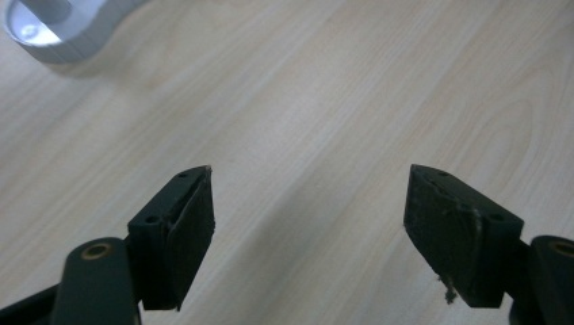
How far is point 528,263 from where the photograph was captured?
0.205 feet

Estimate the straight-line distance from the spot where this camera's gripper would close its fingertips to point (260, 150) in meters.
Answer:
0.058

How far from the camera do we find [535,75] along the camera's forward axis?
0.589ft

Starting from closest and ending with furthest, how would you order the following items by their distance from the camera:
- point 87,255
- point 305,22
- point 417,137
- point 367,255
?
point 87,255 → point 367,255 → point 417,137 → point 305,22

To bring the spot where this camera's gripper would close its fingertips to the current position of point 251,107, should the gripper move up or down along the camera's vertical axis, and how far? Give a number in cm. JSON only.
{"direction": "up", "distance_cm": 4.0}

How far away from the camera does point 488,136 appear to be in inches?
6.57

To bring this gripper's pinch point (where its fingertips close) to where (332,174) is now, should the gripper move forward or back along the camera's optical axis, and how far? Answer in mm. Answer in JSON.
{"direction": "forward", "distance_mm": 47}

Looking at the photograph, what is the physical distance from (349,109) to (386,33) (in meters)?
0.062

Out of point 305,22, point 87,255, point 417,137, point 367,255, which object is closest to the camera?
point 87,255

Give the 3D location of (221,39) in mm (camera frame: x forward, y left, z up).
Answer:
(189, 42, 79)

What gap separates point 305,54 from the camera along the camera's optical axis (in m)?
0.185

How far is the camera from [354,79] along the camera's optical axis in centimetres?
17.9

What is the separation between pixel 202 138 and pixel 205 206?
0.274 ft

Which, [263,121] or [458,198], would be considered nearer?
[458,198]

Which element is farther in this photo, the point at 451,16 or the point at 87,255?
the point at 451,16

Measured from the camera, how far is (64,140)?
167 mm

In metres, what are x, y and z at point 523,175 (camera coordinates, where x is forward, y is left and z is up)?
(0.159, -0.129, -0.007)

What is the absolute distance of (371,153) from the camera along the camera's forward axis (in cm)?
16.4

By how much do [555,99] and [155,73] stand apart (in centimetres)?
24.2

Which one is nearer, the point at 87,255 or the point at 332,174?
the point at 87,255

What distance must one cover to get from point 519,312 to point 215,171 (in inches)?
5.32

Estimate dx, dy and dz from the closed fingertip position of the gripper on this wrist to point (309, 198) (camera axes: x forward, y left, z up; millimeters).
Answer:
(42, -2, -11)

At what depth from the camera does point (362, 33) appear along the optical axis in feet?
0.624

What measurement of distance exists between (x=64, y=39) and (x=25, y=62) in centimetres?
3.7

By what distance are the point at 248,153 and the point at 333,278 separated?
0.078 metres

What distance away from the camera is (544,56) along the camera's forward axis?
0.604 feet

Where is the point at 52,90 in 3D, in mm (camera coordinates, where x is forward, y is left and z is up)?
(178, 143, 44)
